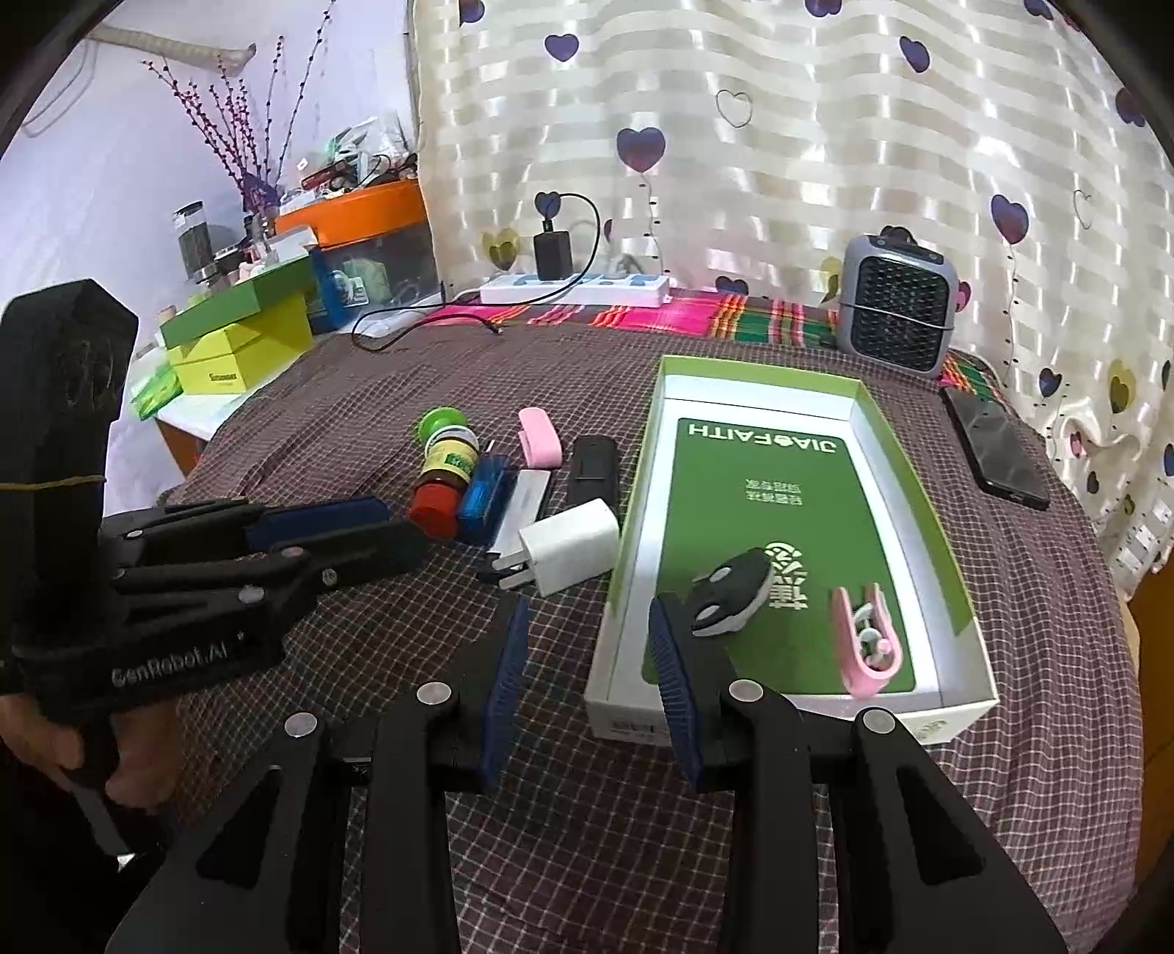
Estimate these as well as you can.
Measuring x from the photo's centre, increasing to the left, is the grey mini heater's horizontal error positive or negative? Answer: Negative
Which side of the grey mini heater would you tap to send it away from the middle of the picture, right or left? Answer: Left
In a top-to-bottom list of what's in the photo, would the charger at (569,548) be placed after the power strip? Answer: Yes
